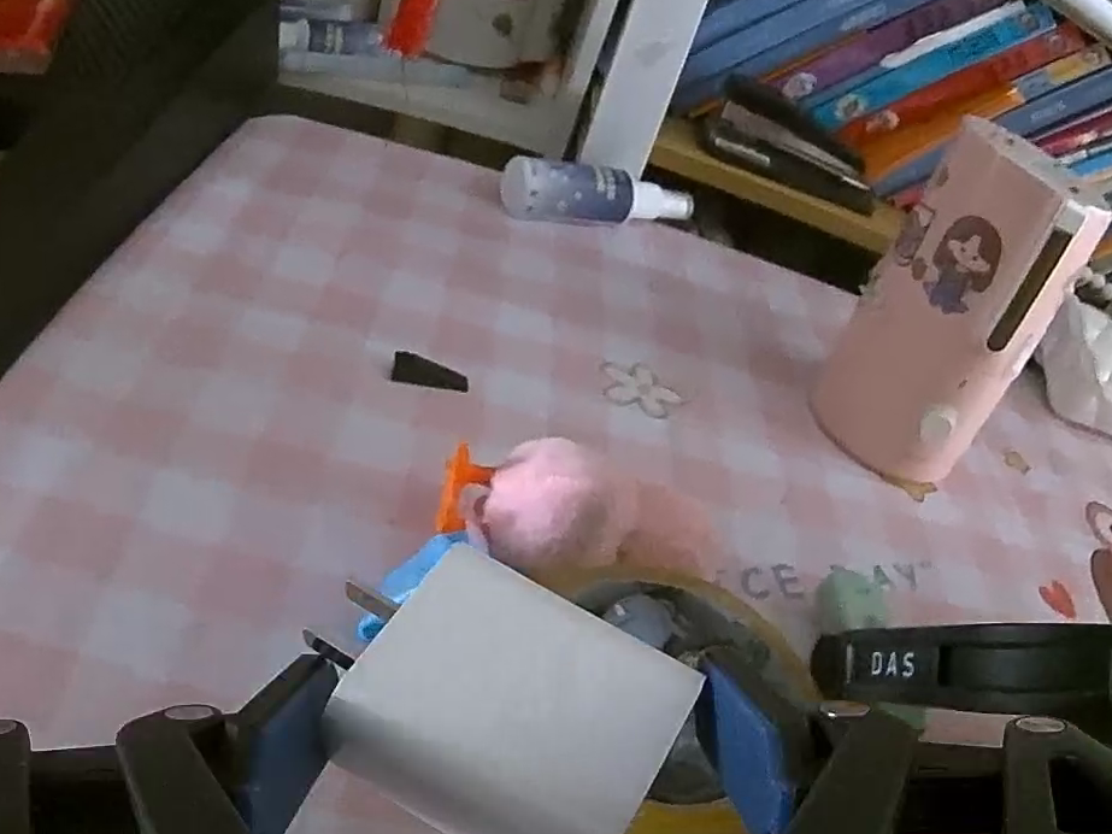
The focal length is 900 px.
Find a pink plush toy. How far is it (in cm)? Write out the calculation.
Location: (556, 504)
Endpoints: (596, 566), (599, 455)
Size in the image = sqrt((599 - 596)^2 + (566 - 455)^2) = 111 px
True size: about 3.2 cm
Depth = focal length * true size / size in the image = 900 * 3.2 / 111 = 25.9 cm
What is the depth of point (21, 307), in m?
0.30
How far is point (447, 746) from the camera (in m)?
0.12
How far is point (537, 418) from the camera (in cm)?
35.8
